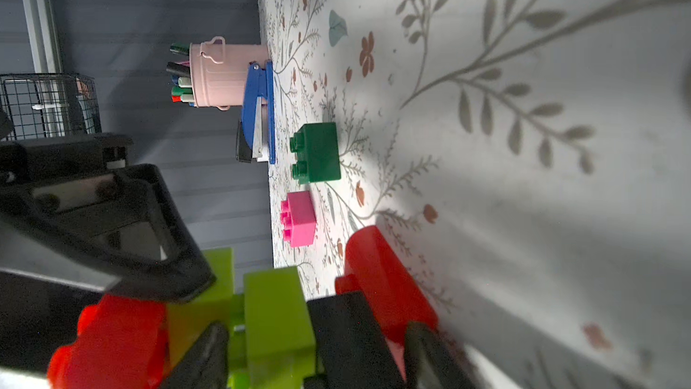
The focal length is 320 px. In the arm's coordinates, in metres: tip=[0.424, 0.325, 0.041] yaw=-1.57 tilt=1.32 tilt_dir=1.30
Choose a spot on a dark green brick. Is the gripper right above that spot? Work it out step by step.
Dark green brick: pixel (315, 152)
Spot straight below the gripper: (323, 340)
Gap right in the picture ~ -0.092 m
Gap up in the picture ~ 0.036 m
Picture right, in the arm's axes = (cos(yaw), sin(yaw)) = (cos(-1.57), sin(-1.57)) = (0.001, -1.000)
Picture up, in the arm's axes = (-sin(yaw), cos(yaw)) = (1.000, 0.001)
Move = gap right * picture right + gap up * picture up = -0.092 * (0.001, -1.000) + 0.036 * (1.000, 0.001) = (0.036, 0.092) m
New position = tip + move = (0.424, 0.325) + (0.036, 0.092) = (0.460, 0.417) m
Length of the move = sqrt(0.036**2 + 0.092**2) = 0.099 m
Lined up (within 0.02 m)? 0.099 >= 0.02, so no
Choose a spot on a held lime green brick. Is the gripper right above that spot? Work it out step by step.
Held lime green brick: pixel (220, 271)
Spot straight below the gripper: (323, 340)
Gap right in the picture ~ -0.026 m
Gap up in the picture ~ 0.011 m
Picture right, in the arm's axes = (cos(yaw), sin(yaw)) = (cos(-1.57), sin(-1.57)) = (0.001, -1.000)
Picture up, in the arm's axes = (-sin(yaw), cos(yaw)) = (1.000, 0.001)
Move = gap right * picture right + gap up * picture up = -0.026 * (0.001, -1.000) + 0.011 * (1.000, 0.001) = (0.011, 0.026) m
New position = tip + move = (0.424, 0.325) + (0.011, 0.026) = (0.435, 0.351) m
Length of the move = sqrt(0.011**2 + 0.026**2) = 0.028 m
Lined up (within 0.02 m)? 0.028 >= 0.02, so no
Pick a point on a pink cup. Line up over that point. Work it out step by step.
Pink cup: pixel (226, 75)
Spot straight below the gripper: (323, 340)
Gap right in the picture ~ -0.423 m
Gap up in the picture ~ 0.088 m
Picture right, in the arm's axes = (cos(yaw), sin(yaw)) = (cos(-1.57), sin(-1.57)) = (0.001, -1.000)
Picture up, in the arm's axes = (-sin(yaw), cos(yaw)) = (1.000, 0.001)
Move = gap right * picture right + gap up * picture up = -0.423 * (0.001, -1.000) + 0.088 * (1.000, 0.001) = (0.088, 0.423) m
New position = tip + move = (0.424, 0.325) + (0.088, 0.423) = (0.512, 0.748) m
Length of the move = sqrt(0.088**2 + 0.423**2) = 0.432 m
Lined up before moving (within 0.02 m)? 0.432 >= 0.02, so no
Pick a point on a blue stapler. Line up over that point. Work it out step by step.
Blue stapler: pixel (258, 117)
Spot straight below the gripper: (323, 340)
Gap right in the picture ~ -0.391 m
Gap up in the picture ~ 0.032 m
Picture right, in the arm's axes = (cos(yaw), sin(yaw)) = (cos(-1.57), sin(-1.57)) = (0.001, -1.000)
Picture up, in the arm's axes = (-sin(yaw), cos(yaw)) = (1.000, 0.001)
Move = gap right * picture right + gap up * picture up = -0.391 * (0.001, -1.000) + 0.032 * (1.000, 0.001) = (0.032, 0.391) m
New position = tip + move = (0.424, 0.325) + (0.032, 0.391) = (0.456, 0.716) m
Length of the move = sqrt(0.032**2 + 0.391**2) = 0.392 m
Lined up before moving (within 0.02 m)? 0.392 >= 0.02, so no
